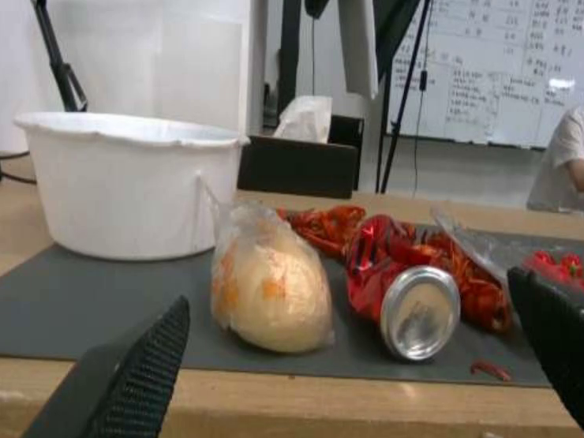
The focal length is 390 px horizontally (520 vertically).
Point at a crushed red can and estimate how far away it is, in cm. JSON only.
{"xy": [409, 305], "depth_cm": 24.2}
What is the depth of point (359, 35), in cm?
131.7
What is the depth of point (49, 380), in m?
0.20
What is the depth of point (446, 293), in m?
0.24
